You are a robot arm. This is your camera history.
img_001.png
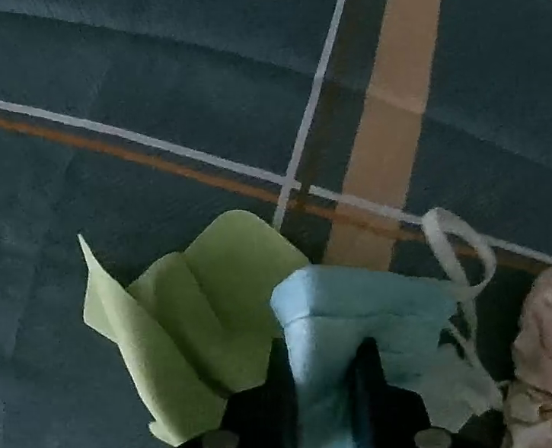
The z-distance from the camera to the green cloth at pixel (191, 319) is 153 millimeters.
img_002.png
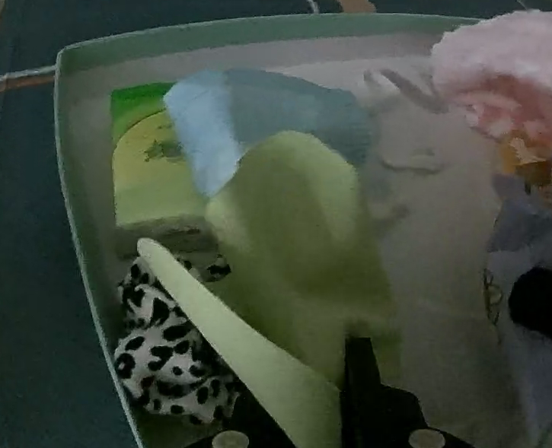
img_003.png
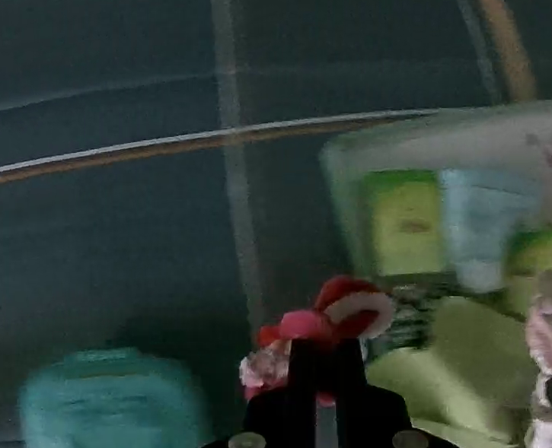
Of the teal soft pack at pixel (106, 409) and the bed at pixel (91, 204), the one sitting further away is the bed.
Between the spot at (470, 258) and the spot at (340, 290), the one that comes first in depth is the spot at (340, 290).
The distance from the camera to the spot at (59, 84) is 284 millimeters.
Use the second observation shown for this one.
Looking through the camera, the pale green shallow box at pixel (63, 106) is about 164 millimeters away.
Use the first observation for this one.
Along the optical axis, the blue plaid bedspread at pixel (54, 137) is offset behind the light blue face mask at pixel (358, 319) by 46 millimeters.
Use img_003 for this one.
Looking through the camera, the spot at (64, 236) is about 267 millimeters away.
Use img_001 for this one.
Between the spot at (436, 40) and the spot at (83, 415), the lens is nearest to the spot at (83, 415).
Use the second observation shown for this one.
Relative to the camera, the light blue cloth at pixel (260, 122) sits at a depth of 141 millimeters.
